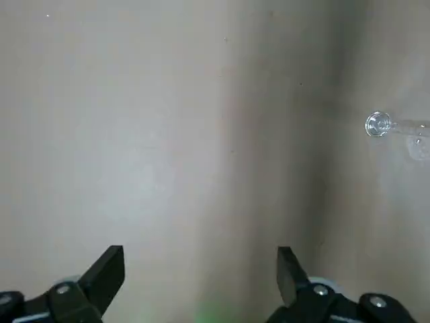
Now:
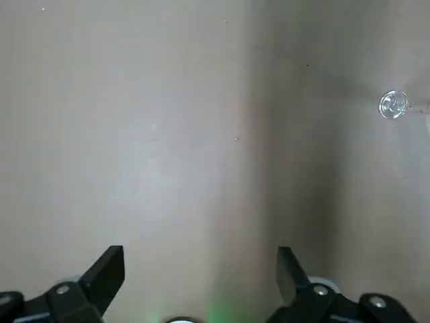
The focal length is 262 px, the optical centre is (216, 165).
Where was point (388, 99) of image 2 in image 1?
[373, 119]
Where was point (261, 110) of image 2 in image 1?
[255, 123]
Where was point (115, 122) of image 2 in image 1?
[111, 126]
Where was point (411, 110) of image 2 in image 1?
[393, 130]
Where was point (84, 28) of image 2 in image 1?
[86, 33]
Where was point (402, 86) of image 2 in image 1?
[386, 107]
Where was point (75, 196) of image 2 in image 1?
[65, 199]
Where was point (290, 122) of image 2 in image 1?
[282, 135]
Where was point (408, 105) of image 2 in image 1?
[391, 125]
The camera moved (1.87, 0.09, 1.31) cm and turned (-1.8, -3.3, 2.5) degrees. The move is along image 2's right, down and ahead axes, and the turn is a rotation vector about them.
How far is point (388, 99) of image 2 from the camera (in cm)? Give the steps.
In image 1: (373, 119)
Lens distortion: small
Without the rotation = (373, 119) rotated by (1.8, 3.3, -2.5) degrees = (393, 101)
Shift in x = 393 - 388 = 5 px, too small to triangulate
Depth by eye ≈ 56.2 cm
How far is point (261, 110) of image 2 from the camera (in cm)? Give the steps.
In image 1: (255, 123)
Lens distortion: small
Without the rotation = (255, 123) rotated by (1.8, 3.3, -2.5) degrees = (269, 112)
Shift in x = 269 - 261 = 8 px, too small to triangulate
Depth by eye ≈ 56.2 cm
